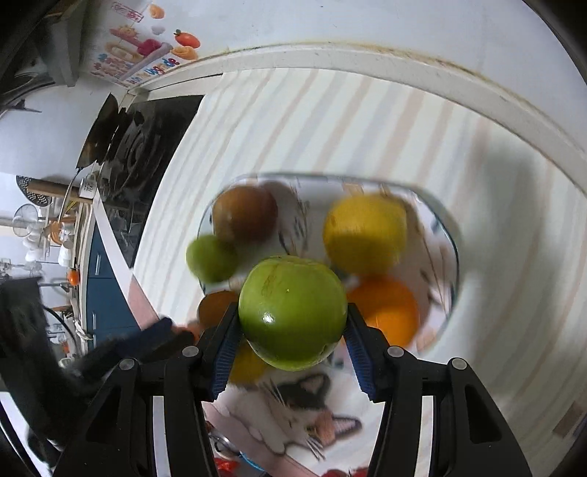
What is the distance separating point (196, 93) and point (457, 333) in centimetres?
59.1

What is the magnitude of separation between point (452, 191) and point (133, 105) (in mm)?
1080

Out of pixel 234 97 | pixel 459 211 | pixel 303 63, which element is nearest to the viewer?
pixel 459 211

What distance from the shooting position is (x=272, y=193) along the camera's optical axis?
230mm

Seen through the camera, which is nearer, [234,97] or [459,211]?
[459,211]

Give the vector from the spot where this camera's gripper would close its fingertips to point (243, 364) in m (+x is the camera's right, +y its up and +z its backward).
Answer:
(-0.049, -0.077, -0.071)

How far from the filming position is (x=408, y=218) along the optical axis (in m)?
0.168

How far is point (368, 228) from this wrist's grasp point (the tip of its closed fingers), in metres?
0.069

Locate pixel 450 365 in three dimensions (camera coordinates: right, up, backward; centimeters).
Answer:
(5.9, -4.3, -6.0)

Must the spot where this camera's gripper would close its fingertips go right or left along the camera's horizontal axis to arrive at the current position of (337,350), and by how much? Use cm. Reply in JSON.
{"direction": "right", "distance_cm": 3.9}

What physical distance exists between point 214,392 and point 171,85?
753mm

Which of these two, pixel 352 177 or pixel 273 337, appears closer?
pixel 273 337

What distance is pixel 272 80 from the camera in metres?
0.274

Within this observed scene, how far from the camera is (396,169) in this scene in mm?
192

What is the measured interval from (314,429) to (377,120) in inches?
13.93

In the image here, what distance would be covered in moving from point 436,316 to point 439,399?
11.0cm

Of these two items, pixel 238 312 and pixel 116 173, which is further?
pixel 116 173

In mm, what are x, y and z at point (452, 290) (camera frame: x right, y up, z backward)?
(122, -31, -139)

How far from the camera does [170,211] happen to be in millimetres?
354

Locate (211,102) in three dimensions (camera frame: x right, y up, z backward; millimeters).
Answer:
(-149, 273, -337)

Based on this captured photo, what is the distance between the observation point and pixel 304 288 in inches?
3.58

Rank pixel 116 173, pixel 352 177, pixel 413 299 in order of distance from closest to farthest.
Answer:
1. pixel 413 299
2. pixel 352 177
3. pixel 116 173

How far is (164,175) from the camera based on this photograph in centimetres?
37.9

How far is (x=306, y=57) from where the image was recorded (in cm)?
22.1

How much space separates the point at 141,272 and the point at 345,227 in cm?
42.9

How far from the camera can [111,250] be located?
1.674ft

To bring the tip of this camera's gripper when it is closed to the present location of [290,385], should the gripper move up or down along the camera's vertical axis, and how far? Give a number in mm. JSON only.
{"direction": "down", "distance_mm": 117}
